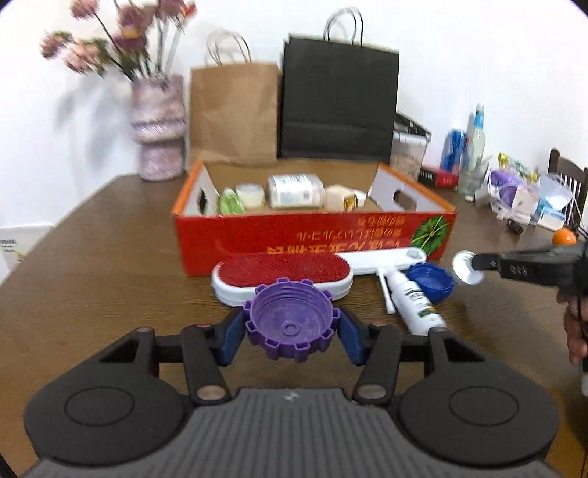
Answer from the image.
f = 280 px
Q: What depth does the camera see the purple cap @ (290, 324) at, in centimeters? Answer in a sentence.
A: The z-distance from the camera to the purple cap @ (290, 324) is 13.9 cm.
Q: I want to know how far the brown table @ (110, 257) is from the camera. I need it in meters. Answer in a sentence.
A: The brown table @ (110, 257) appears at a camera distance of 0.295 m.
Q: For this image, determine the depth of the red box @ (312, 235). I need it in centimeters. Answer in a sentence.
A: The red box @ (312, 235) is at a depth of 27.4 cm.
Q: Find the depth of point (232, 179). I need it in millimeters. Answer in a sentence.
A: Relative to the camera, point (232, 179) sits at a depth of 453 mm.
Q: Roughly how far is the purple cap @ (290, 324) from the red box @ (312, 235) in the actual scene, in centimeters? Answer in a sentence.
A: Taking depth into account, the purple cap @ (290, 324) and the red box @ (312, 235) are 14.5 cm apart.
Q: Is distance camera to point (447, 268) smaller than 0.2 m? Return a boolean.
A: False
